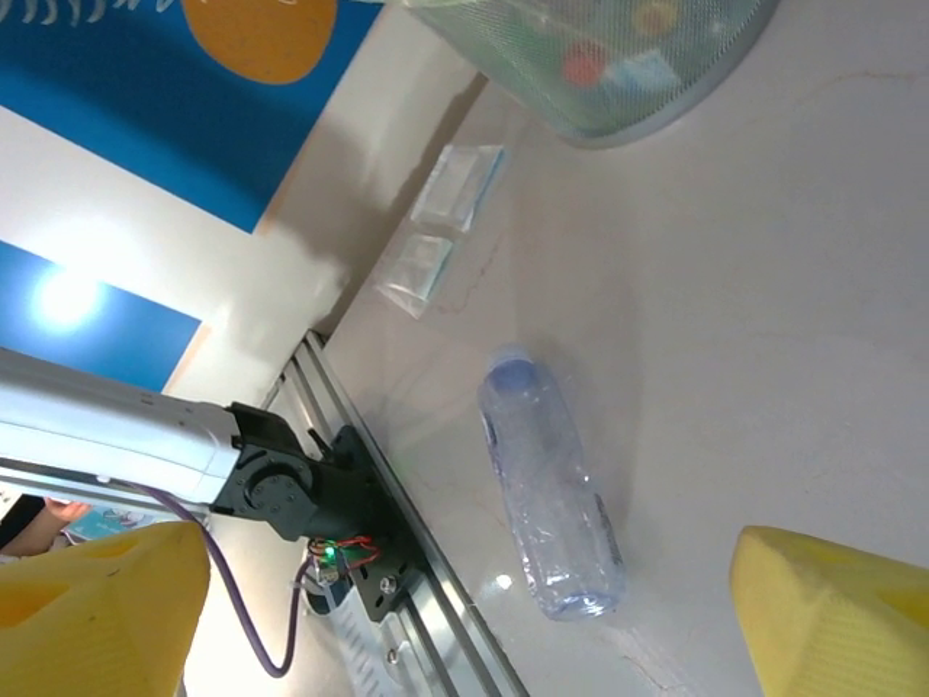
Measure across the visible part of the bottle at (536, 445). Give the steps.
Physical size ~ 17.9 cm
Opposite edges: (508, 349), (588, 616)
Size in pixels = sqrt((588 - 508)**2 + (616 - 349)**2) = 279 px
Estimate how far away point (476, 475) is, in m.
0.436
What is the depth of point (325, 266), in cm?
73.6
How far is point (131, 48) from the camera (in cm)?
54.5
